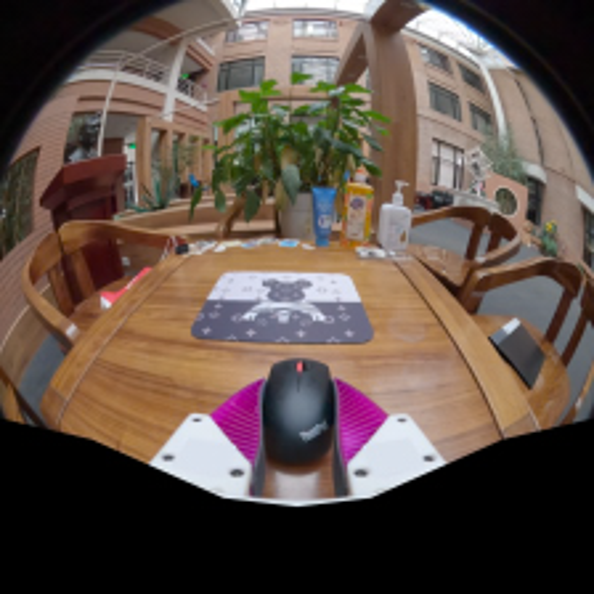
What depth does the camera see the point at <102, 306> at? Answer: 54.0 centimeters
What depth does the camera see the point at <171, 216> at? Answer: 201.0 centimeters
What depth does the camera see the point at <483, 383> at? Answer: 20.4 centimeters
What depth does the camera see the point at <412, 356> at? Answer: 26.4 centimeters
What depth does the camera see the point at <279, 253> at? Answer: 57.1 centimeters
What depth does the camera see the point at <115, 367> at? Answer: 22.1 centimeters
